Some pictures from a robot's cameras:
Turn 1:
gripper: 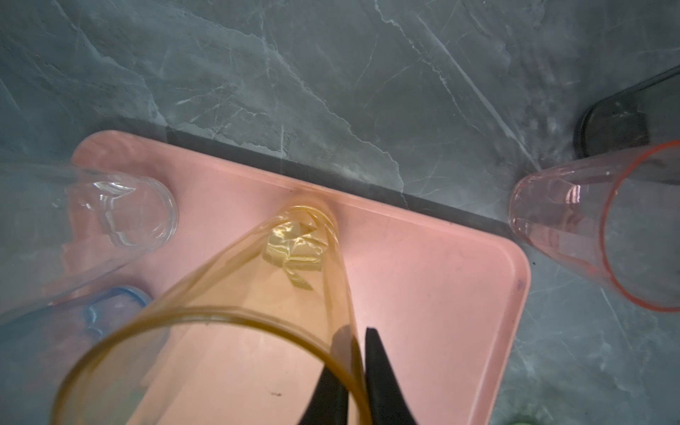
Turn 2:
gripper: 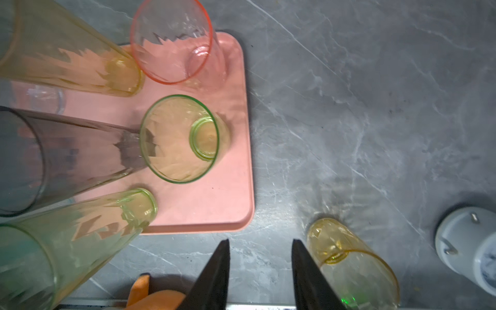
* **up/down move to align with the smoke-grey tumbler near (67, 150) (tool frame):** 0.02 meters up
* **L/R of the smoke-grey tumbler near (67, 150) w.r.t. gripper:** left
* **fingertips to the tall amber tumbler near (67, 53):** 0.18 meters to the left, 0.09 meters up and 0.12 meters forward
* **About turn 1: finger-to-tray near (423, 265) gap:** 0.13 meters
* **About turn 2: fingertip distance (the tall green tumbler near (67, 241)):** 0.18 meters
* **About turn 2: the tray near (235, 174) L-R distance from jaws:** 0.03 meters to the left
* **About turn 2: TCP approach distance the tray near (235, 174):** 0.16 meters
